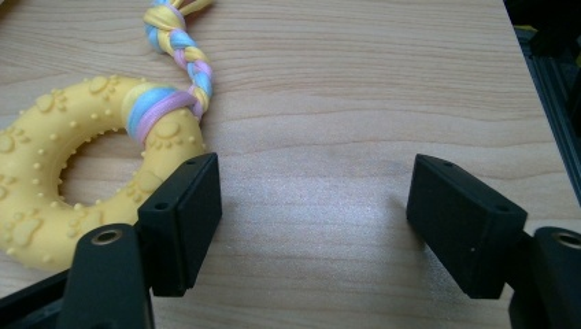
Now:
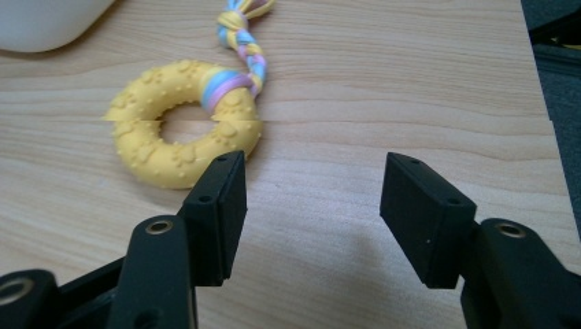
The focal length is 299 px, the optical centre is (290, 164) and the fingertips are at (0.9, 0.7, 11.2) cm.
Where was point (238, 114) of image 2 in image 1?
[177, 148]
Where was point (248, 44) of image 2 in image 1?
[186, 48]
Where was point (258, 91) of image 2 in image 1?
[203, 109]
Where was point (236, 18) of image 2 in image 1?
[168, 15]
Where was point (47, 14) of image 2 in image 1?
out of view
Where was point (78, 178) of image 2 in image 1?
out of view
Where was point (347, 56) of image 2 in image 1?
[311, 57]
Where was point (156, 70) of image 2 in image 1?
[59, 93]
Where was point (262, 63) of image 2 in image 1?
[206, 72]
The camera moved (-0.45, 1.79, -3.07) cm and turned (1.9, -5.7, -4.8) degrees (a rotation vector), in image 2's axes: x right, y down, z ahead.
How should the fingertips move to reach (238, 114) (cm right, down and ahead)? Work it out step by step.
In image 1: (177, 148)
Lens distortion: small
With the camera's turn undone = (177, 148) rotated by (-1.9, 5.7, 4.8) degrees = (211, 150)
Disparity in y = 150 - 114 = 36 px
Pixels from centre = 150 - 164 = -14 px
Depth = (focal length × move down - pixels from centre × move ahead) / disparity = (299 × 1.79 - (-14) × (-3.07)) / 36 = (535.21 - 42.98) / 36 = 492.23 / 36 = 13.7 cm
Right of the camera = (x - centre x) × depth / focal length = (238 - 290) × 13.7 / 299 = -2.4 cm
Down from the camera = (y - centre y) × depth / focal length = (114 - 164) × 13.7 / 299 = -2.3 cm
From the fingertips = (right, down, depth) - fingertips = (-2.4, -2.3, 13.7) - (0.9, 0.7, 11.2) = (-3.3, -3.0, 2.5) cm
Is that point where the fingertips would close? no
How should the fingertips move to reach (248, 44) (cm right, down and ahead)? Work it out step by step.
In image 1: (186, 48)
Lens distortion: small
With the camera's turn undone = (186, 48) rotated by (-1.9, 5.7, 4.8) degrees = (229, 56)
Disparity in x = 229 - 248 = -19 px
Pixels from centre = 229 - 290 = -61 px
Depth = (focal length × move right - pixels from centre × move ahead) / disparity = (299 × (-0.45) - (-61) × (-3.07)) / (-19) = (-134.55 - 187.27) / (-19) = -321.82 / (-19) = 16.9 cm
Right of the camera = (x - centre x) × depth / focal length = (248 - 290) × 16.9 / 299 = -2.4 cm
Down from the camera = (y - centre y) × depth / focal length = (44 - 164) × 16.9 / 299 = -6.8 cm
From the fingertips = (right, down, depth) - fingertips = (-2.4, -6.8, 16.9) - (0.9, 0.7, 11.2) = (-3.3, -7.5, 5.7) cm
Is that point where the fingertips would close? no
